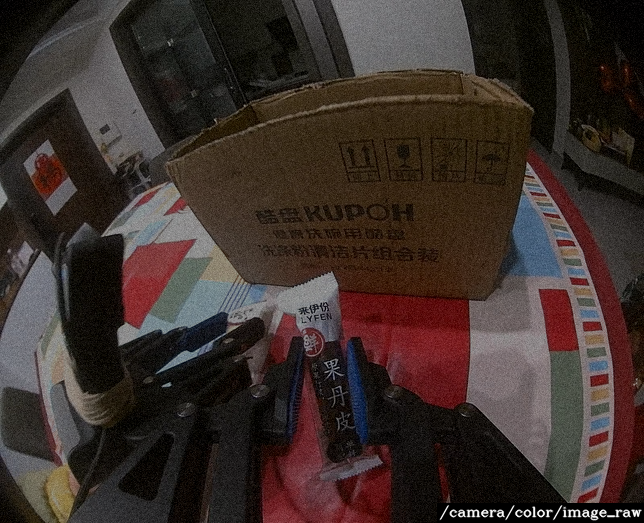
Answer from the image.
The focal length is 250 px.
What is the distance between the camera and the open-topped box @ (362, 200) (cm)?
13.1
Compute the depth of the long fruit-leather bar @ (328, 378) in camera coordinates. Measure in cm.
10.4
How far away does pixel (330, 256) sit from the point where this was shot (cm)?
17.9
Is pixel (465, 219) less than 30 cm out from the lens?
Yes
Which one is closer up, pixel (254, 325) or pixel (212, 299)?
pixel (254, 325)
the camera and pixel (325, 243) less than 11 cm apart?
No
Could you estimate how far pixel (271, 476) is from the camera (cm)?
13.1
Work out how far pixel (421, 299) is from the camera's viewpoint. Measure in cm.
19.2
